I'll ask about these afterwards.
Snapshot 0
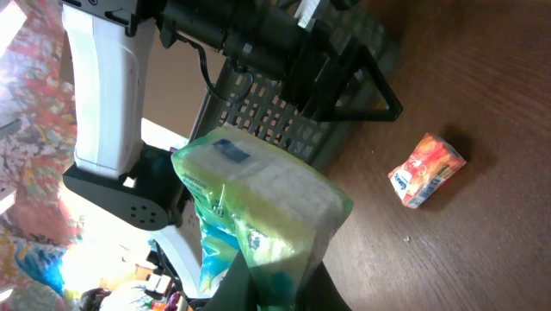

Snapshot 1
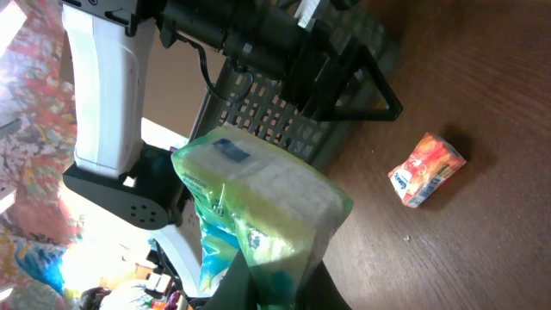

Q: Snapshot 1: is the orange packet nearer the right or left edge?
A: right
